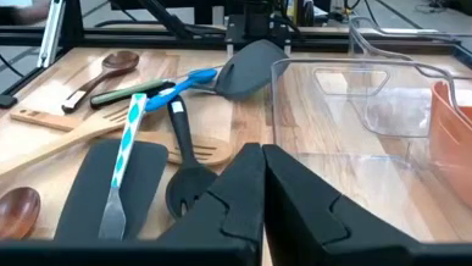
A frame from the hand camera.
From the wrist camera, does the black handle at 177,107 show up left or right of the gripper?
left
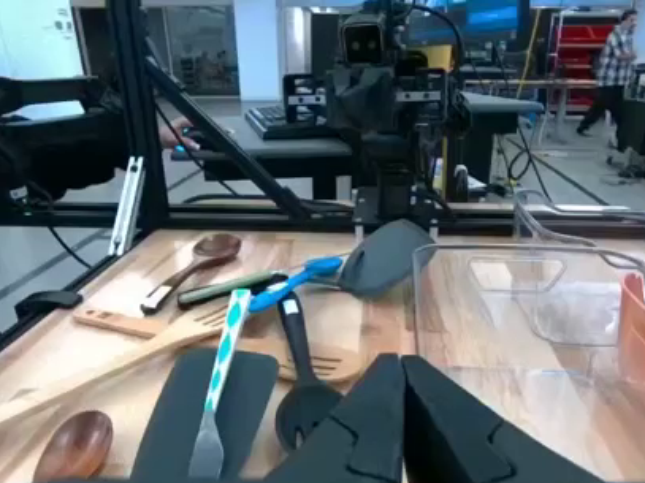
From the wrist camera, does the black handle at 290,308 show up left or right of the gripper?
left
